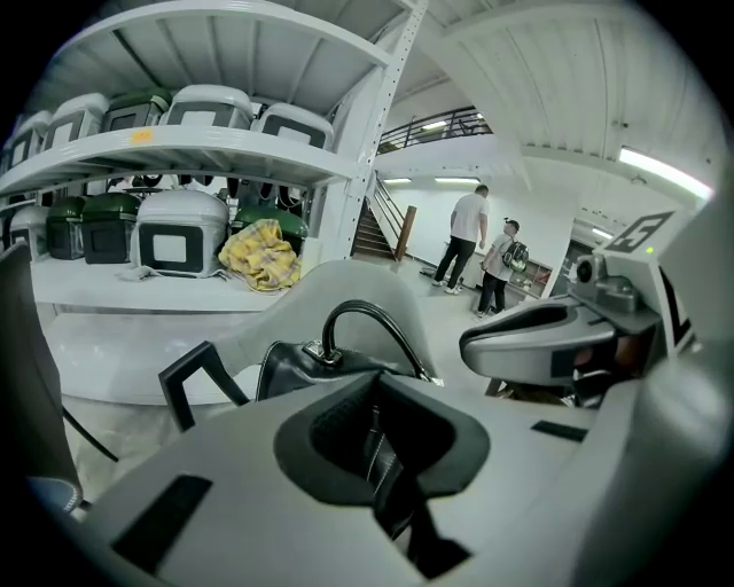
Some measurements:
Question: Work out which of the spot at pixel [493, 177] and the spot at pixel [320, 321] is closer to the camera.
Answer: the spot at pixel [320, 321]

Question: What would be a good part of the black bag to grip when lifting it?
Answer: Its arched handle on top.

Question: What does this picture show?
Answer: A fisheye view from a gripper facing a black handbag on a pale chair, with shelves of green and white cases to the left and two people standing in the background.

Question: Can you tell how far the black leather handbag at [302, 369] is from the camera?
Answer: 0.17 metres

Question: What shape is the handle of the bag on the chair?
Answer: It is a curved arch, like an upside-down U.

